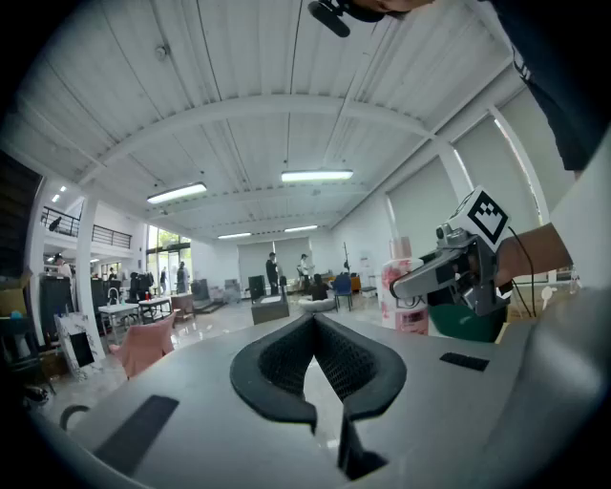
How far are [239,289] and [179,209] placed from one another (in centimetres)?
363.2

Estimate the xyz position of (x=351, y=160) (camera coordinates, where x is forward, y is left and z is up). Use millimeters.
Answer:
(2400, -769, 1531)

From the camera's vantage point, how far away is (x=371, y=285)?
3.599 metres

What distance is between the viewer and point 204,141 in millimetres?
1393

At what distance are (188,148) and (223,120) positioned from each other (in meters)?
0.675

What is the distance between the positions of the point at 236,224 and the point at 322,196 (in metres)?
3.035

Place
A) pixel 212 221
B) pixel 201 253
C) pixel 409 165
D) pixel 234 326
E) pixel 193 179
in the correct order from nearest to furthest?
pixel 193 179 → pixel 409 165 → pixel 234 326 → pixel 212 221 → pixel 201 253

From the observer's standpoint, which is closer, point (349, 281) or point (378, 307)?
point (378, 307)

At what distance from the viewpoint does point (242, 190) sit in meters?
2.733

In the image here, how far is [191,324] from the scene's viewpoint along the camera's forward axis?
2839mm

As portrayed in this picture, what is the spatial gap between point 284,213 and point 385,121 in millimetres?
3620

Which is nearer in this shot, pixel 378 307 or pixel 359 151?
pixel 359 151

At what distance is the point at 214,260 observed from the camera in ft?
16.113

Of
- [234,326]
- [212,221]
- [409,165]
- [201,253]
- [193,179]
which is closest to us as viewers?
[193,179]

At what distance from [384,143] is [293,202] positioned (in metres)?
2.573

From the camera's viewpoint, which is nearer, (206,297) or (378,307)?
(378,307)

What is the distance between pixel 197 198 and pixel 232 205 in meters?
0.889

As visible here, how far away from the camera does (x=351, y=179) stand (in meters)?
3.017

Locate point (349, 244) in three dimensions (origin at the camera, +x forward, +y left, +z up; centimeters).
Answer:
(486.7, -137.0, -0.8)

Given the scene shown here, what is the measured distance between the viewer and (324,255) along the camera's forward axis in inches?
195.96

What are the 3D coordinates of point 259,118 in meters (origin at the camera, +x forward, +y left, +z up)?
(1.326, 0.594, 1.462)

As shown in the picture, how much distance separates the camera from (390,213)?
9.921 feet

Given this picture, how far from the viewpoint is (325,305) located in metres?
3.334
